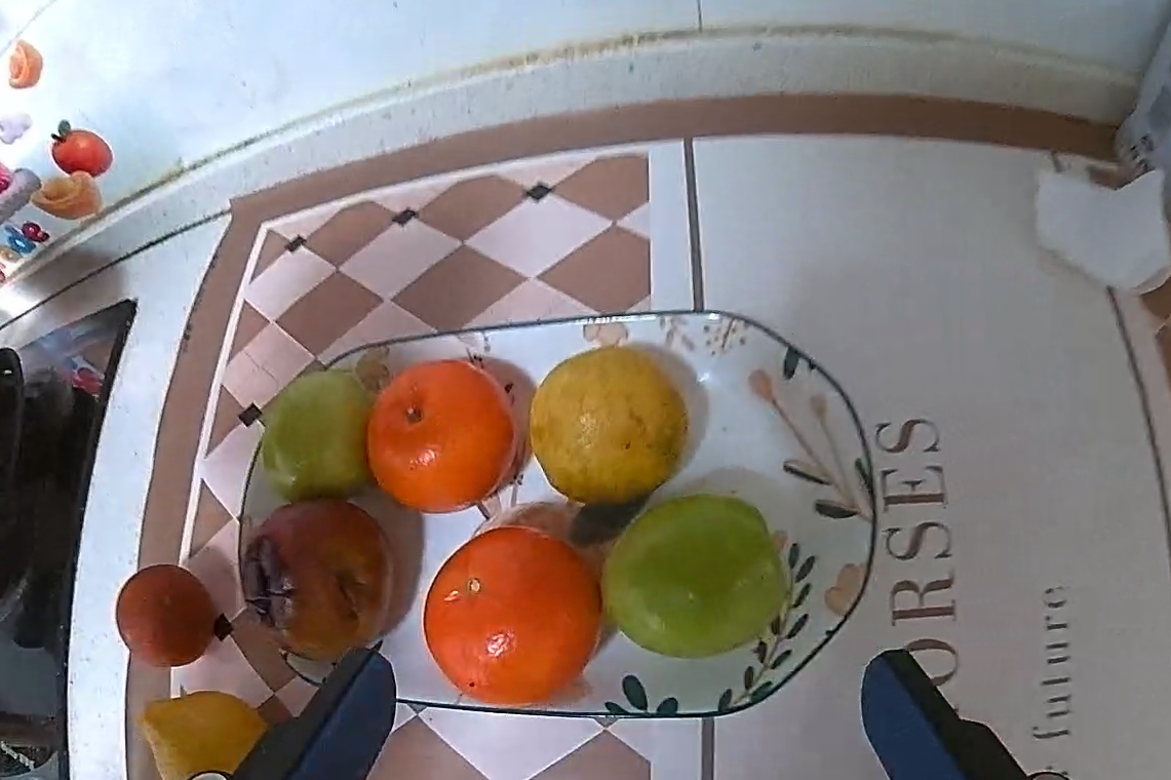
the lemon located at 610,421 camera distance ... 21.2 centimetres
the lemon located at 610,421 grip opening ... 5.5 centimetres
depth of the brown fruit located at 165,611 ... 24.1 centimetres
